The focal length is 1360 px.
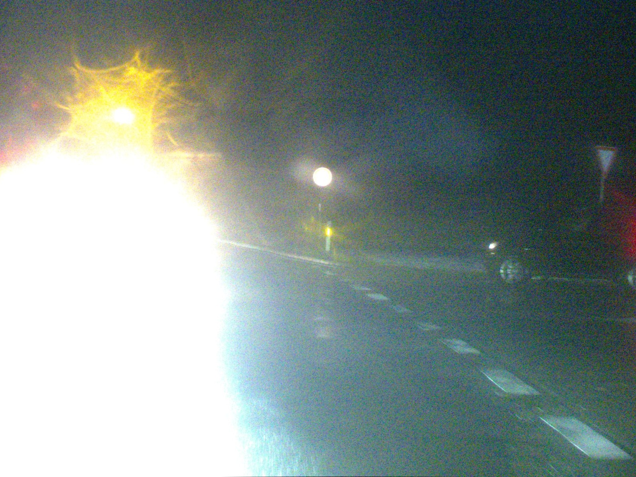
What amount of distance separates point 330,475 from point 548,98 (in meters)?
24.1

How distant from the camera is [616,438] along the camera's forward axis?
919 centimetres

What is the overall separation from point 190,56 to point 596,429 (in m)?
48.8

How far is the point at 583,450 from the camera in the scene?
29.1ft

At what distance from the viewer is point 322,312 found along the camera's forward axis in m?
45.0

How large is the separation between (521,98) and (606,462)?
23.2 meters

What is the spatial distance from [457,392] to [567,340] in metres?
5.24

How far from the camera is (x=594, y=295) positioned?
30947 mm

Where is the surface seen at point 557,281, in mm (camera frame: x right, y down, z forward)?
(4762, 845, 27036)

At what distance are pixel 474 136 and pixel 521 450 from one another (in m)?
67.4

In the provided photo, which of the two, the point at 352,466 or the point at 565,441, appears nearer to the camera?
the point at 352,466

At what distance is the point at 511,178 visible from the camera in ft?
189

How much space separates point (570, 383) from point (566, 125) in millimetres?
19420

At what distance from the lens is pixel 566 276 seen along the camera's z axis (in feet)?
88.5

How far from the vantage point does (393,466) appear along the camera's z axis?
823 cm

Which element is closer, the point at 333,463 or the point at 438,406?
the point at 333,463

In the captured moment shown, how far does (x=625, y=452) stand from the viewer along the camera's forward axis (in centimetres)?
868

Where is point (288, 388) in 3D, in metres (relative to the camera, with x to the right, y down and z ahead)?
(-0.26, 1.29, 11.76)

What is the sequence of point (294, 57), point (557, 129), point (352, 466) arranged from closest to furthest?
point (352, 466) → point (557, 129) → point (294, 57)

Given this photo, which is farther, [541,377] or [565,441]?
[541,377]

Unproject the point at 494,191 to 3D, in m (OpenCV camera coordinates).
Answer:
(7.44, -1.95, 57.39)

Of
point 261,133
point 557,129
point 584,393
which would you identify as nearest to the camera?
point 584,393

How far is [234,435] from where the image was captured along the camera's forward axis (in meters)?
9.53
